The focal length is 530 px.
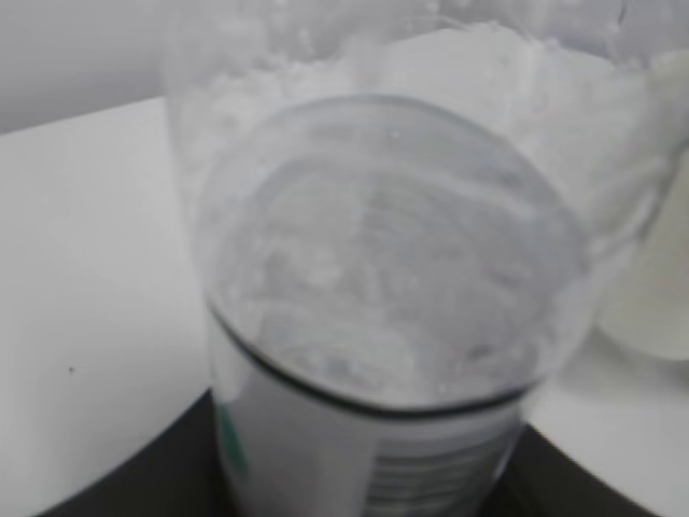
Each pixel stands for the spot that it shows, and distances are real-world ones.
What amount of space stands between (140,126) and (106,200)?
0.094 m

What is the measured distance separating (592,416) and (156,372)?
7.48 inches

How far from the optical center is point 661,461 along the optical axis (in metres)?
0.226

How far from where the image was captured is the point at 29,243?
10.09 inches

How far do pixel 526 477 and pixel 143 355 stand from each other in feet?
0.586

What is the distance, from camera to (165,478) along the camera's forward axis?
0.236 ft

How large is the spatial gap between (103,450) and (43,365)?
0.046 m

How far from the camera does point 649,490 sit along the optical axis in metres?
0.213

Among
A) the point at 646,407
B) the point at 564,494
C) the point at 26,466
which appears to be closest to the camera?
the point at 564,494

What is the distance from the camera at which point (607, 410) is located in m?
0.244

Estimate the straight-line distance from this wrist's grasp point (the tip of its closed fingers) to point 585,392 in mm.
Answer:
174

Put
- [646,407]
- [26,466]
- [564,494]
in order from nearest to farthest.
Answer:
1. [564,494]
2. [26,466]
3. [646,407]

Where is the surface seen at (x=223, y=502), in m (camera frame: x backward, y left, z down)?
(-0.069, 0.016, 0.033)

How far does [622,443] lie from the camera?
231mm

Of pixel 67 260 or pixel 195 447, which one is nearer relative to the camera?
pixel 195 447

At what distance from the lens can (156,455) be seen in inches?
3.10

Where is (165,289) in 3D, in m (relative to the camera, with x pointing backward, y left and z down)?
(-0.248, 0.085, 0.021)

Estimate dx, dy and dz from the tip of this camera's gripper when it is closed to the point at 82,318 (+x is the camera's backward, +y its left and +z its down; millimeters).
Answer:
(-105, 115, -1)

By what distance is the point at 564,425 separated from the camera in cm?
23.2

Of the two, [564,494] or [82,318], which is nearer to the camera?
[564,494]

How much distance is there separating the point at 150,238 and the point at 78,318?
0.203 ft

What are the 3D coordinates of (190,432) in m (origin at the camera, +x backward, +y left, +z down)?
(-0.084, 0.025, 0.030)

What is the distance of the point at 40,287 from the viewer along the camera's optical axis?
0.774 feet

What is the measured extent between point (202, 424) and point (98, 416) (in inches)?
5.05

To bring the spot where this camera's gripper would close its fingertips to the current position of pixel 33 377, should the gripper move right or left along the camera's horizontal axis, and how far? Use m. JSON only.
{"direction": "left", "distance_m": 0.120}

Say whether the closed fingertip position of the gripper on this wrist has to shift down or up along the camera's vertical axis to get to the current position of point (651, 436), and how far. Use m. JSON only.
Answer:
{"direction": "down", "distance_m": 0.053}
